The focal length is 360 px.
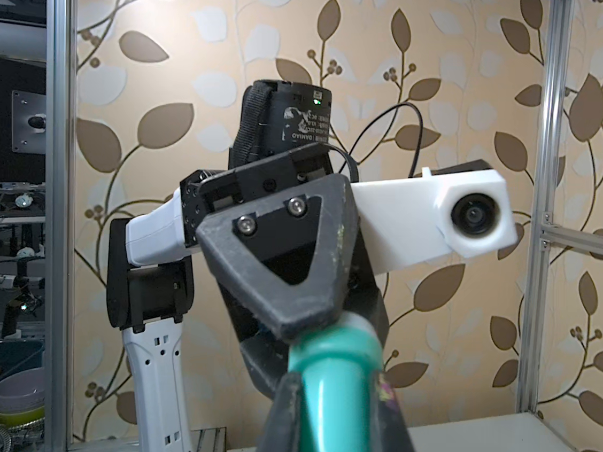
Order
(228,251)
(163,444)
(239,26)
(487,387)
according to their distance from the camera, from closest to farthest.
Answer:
(228,251)
(163,444)
(239,26)
(487,387)

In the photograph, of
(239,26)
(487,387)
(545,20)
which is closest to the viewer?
(239,26)

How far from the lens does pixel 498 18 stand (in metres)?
0.764

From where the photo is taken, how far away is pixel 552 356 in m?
0.827

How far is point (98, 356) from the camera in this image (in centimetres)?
78.2

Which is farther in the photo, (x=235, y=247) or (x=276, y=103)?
(x=276, y=103)

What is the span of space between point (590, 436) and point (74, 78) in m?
1.218

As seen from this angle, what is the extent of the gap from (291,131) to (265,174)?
0.066 m

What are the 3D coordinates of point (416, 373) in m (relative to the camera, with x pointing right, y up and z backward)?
(0.282, -0.326, -0.873)

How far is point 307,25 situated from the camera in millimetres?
717

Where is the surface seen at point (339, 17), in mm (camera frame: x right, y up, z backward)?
(83, 412, -722)

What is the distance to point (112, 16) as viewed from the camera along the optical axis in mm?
681

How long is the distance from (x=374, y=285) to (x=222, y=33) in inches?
26.37

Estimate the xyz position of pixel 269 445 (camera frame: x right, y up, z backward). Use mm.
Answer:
(-6, -40, -75)

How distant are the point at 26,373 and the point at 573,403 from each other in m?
1.214

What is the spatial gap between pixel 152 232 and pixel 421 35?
67.1cm

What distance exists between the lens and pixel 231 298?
0.188 meters

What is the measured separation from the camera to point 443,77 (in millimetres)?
769

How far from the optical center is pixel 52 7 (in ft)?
2.121

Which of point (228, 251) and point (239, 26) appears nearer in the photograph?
point (228, 251)

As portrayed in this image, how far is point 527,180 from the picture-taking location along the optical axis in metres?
0.829

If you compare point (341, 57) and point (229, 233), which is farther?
point (341, 57)

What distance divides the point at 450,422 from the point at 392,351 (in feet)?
0.786
